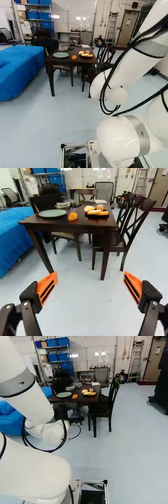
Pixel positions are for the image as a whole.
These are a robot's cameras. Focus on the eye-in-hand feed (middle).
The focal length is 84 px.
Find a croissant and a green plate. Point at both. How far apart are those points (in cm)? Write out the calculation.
Croissant: at (73, 216), depth ~ 69.2 cm
Green plate: at (52, 212), depth ~ 83.9 cm
Gap across the image ~ 26.1 cm
Depth gap = 83.9 - 69.2 = 14.7 cm
Straight-line distance = sqrt(gap across the image**2 + depth gap**2) = sqrt(26.1**2 + 14.7**2) = 30.0 cm
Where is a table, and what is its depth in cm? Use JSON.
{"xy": [55, 220], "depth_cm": 68.9}
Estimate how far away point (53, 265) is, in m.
1.246
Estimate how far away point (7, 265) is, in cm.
109.5
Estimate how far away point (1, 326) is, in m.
0.079
